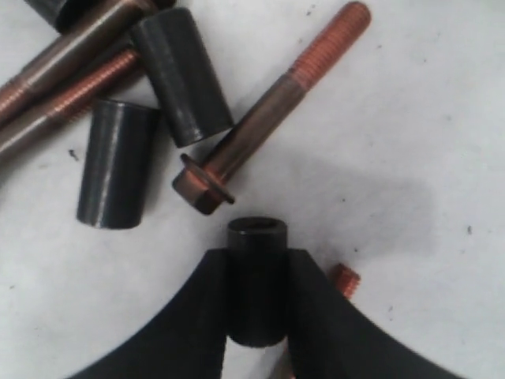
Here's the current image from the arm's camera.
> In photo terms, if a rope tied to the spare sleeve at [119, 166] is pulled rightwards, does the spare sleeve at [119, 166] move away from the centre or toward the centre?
Toward the centre.
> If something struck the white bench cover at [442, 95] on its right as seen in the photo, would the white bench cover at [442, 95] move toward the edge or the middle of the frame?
The middle.
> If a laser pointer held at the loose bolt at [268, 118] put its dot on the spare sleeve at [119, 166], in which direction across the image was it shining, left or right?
Left.
